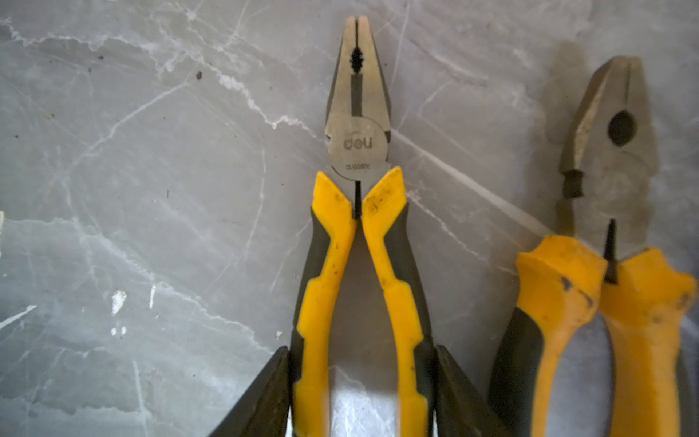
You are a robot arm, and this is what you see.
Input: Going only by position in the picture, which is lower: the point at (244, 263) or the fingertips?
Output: The fingertips.
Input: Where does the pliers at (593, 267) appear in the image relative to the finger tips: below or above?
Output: Above.
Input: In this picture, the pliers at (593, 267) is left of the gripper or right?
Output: Right.
